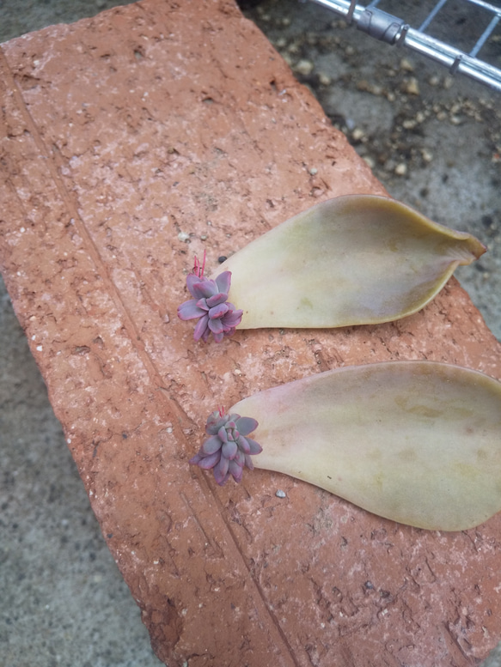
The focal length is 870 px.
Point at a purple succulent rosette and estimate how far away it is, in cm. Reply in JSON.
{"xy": [210, 305], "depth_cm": 23.5}
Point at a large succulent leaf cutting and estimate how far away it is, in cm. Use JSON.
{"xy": [346, 264], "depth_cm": 24.9}
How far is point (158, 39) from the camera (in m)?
0.28
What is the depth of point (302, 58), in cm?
34.2
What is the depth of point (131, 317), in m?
0.25
